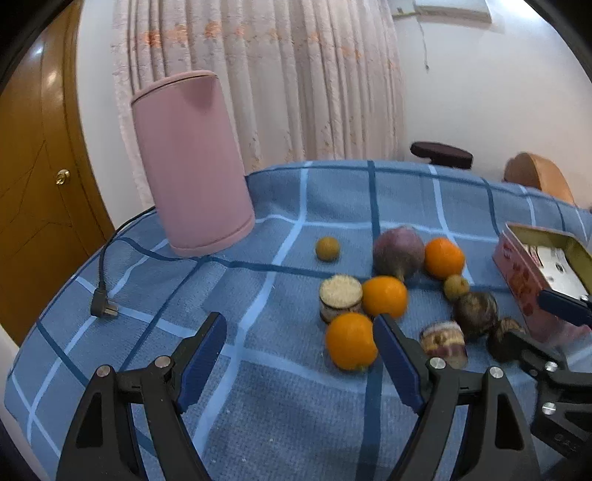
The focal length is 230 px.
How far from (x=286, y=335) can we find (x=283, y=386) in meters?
0.044

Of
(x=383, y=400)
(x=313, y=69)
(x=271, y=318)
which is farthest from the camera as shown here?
(x=313, y=69)

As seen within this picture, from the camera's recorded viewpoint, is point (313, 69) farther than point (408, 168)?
Yes

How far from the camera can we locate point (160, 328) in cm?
18.2

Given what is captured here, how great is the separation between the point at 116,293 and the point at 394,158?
247.0 centimetres

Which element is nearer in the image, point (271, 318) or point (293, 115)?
point (271, 318)

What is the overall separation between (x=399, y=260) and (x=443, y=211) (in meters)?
0.172

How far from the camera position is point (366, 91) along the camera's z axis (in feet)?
4.714

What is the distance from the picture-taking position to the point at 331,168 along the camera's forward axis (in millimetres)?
337

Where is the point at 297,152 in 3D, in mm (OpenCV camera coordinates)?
(-3, -583, 1210)

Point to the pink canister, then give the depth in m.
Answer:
(192, 163), 0.222 m

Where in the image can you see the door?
(33,185)

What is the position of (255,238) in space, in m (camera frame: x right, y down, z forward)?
(-0.055, -0.022, 0.292)

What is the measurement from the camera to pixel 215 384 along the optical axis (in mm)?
138

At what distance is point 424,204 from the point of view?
29.0 cm

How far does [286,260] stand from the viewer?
0.806 ft

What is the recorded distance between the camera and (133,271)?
25.3 centimetres

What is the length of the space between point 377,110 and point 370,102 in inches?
5.06

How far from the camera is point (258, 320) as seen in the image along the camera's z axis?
0.184m
